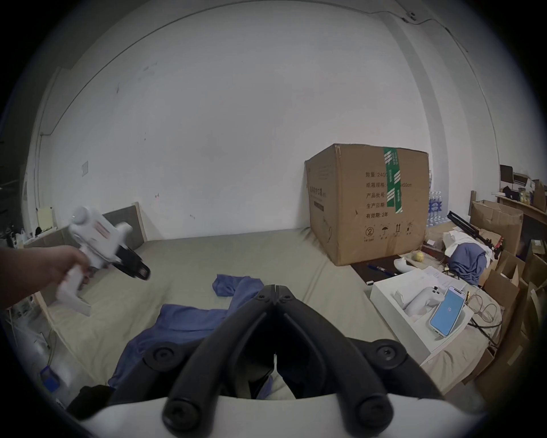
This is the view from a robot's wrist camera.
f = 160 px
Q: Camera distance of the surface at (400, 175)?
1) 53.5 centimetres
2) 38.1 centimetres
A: 1) 53.5 centimetres
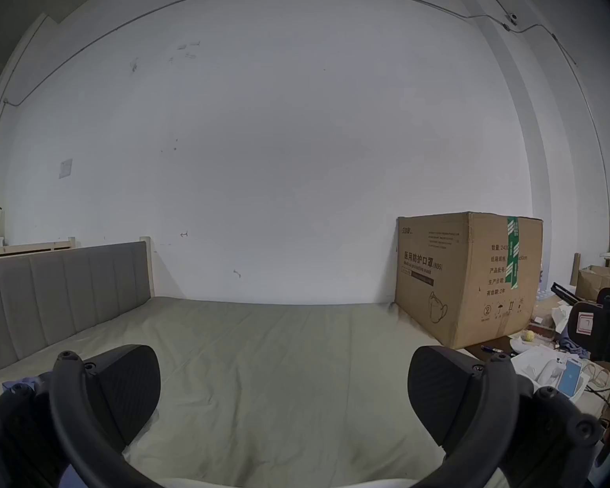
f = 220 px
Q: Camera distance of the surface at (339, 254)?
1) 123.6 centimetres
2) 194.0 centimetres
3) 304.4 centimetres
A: 1) 123.6 centimetres
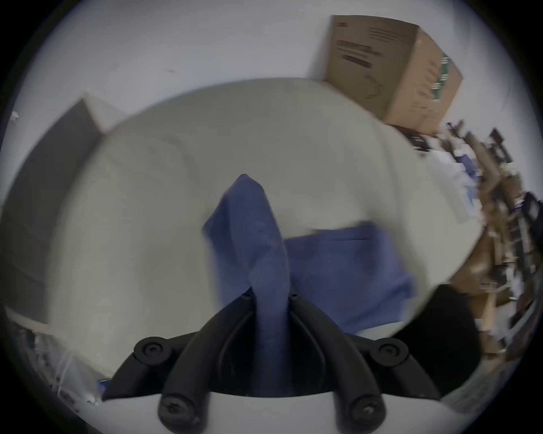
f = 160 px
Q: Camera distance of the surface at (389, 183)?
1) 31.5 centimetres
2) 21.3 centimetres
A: 1) 31.5 centimetres
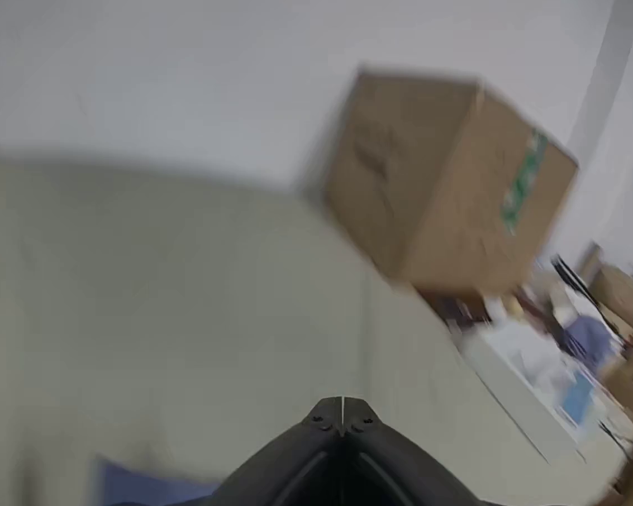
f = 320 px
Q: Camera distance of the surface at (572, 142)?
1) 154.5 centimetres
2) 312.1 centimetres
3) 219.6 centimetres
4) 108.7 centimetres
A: 1) 154.5 centimetres
